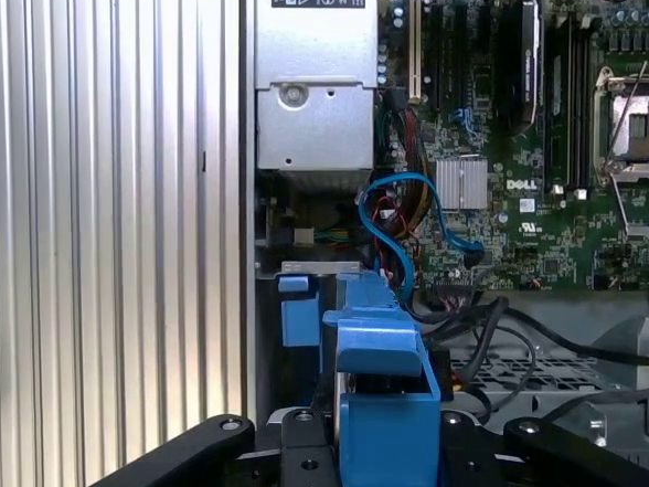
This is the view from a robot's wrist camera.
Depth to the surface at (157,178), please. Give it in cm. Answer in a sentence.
The distance from the camera to the surface at (157,178) is 39.9 centimeters.
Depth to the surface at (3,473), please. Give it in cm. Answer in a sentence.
The distance from the camera to the surface at (3,473) is 40.0 centimeters.
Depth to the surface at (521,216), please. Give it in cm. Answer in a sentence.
The distance from the camera to the surface at (521,216) is 38.0 centimeters.
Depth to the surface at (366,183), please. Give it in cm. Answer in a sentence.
The distance from the camera to the surface at (366,183) is 30.2 centimeters.
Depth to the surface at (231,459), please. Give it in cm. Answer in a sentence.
The distance from the camera to the surface at (231,459) is 10.1 centimeters.
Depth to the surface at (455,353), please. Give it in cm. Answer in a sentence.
The distance from the camera to the surface at (455,353) is 39.0 centimeters.
